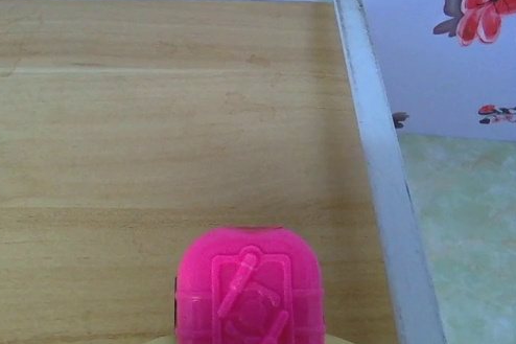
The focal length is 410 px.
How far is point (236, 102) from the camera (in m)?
0.172
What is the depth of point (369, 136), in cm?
13.4
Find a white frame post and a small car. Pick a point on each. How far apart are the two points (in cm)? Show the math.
White frame post: pixel (375, 153), depth ≈ 13.0 cm
Small car: pixel (248, 325), depth ≈ 6.4 cm
Gap across the image ≈ 5.5 cm
Depth gap = 13.0 − 6.4 = 6.6 cm
Straight-line distance = √(gap across the image² + depth gap²) = √(5.5² + 6.6²) = 8.6 cm
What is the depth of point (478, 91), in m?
0.519
